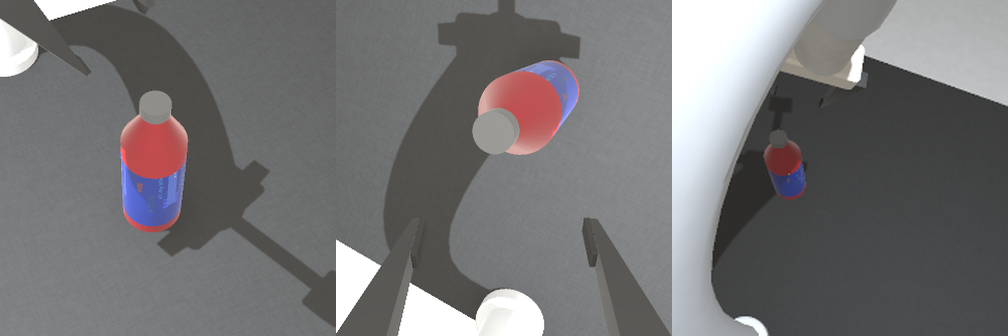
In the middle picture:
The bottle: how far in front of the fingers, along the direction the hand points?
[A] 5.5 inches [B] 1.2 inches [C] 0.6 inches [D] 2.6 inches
[A] 5.5 inches
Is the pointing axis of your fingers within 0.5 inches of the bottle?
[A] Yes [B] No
[B] No
